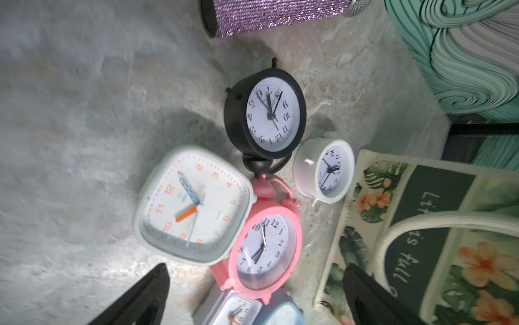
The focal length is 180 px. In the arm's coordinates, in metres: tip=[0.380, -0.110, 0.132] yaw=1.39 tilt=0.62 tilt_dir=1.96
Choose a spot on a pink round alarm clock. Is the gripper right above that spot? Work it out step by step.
Pink round alarm clock: at (258, 266)
Spot straight below the gripper: (207, 210)
Error right in the image ≈ 0.063 m
Error up in the image ≈ -0.085 m
Image right, in the arm's axes = (cos(yaw), sin(yaw)) = (cos(1.39), sin(1.39)) = (0.180, 0.984)
Image up, in the arm's axes = (-sin(yaw), cos(yaw)) = (-0.984, 0.180)
Move = error right × image right + error up × image up = 0.063 × (0.180, 0.984) + (-0.085) × (-0.984, 0.180) = (0.095, 0.047) m
New position = tip + move = (0.380, -0.110) + (0.095, 0.047) = (0.475, -0.063) m
Distance to move = √(0.095² + 0.047²) = 0.106 m
Lined up (within 0.02 m)? 0.106 ≥ 0.02, so no
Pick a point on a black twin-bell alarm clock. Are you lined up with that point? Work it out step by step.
Black twin-bell alarm clock: at (265, 106)
Spot straight below the gripper: (207, 210)
Error right in the image ≈ 0.067 m
Error up in the image ≈ 0.094 m
Image right, in the arm's axes = (cos(yaw), sin(yaw)) = (cos(1.39), sin(1.39)) = (0.180, 0.984)
Image up, in the arm's axes = (-sin(yaw), cos(yaw)) = (-0.984, 0.180)
Move = error right × image right + error up × image up = 0.067 × (0.180, 0.984) + 0.094 × (-0.984, 0.180) = (-0.080, 0.083) m
New position = tip + move = (0.380, -0.110) + (-0.080, 0.083) = (0.300, -0.027) m
Distance to move = √((-0.080)² + 0.083²) = 0.115 m
Lined up (within 0.02 m)? 0.115 ≥ 0.02, so no
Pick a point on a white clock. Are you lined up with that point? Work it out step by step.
White clock: at (323, 159)
Spot straight below the gripper: (207, 210)
Error right in the image ≈ 0.166 m
Error up in the image ≈ 0.033 m
Image right, in the arm's axes = (cos(yaw), sin(yaw)) = (cos(1.39), sin(1.39)) = (0.180, 0.984)
Image up, in the arm's axes = (-sin(yaw), cos(yaw)) = (-0.984, 0.180)
Move = error right × image right + error up × image up = 0.166 × (0.180, 0.984) + 0.033 × (-0.984, 0.180) = (-0.003, 0.169) m
New position = tip + move = (0.380, -0.110) + (-0.003, 0.169) = (0.377, 0.059) m
Distance to move = √((-0.003)² + 0.169²) = 0.169 m
Lined up (within 0.02 m)? 0.169 ≥ 0.02, so no
